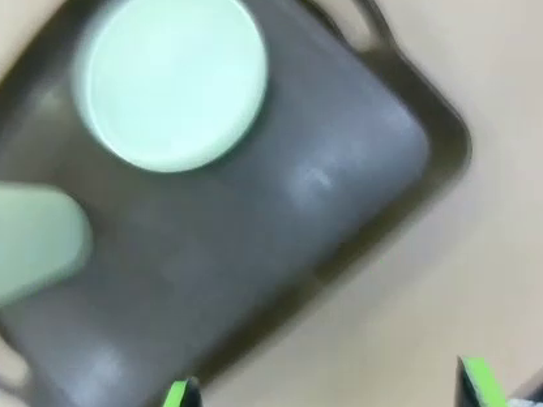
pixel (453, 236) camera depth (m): 0.295
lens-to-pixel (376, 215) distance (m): 0.298
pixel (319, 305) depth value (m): 0.316
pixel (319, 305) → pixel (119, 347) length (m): 0.158
